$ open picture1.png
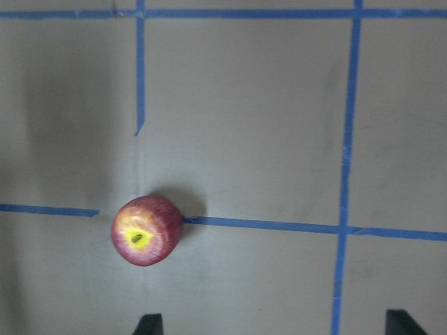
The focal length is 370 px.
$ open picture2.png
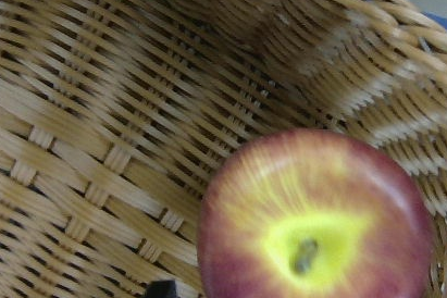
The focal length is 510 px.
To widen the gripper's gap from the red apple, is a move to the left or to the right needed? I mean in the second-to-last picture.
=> Right
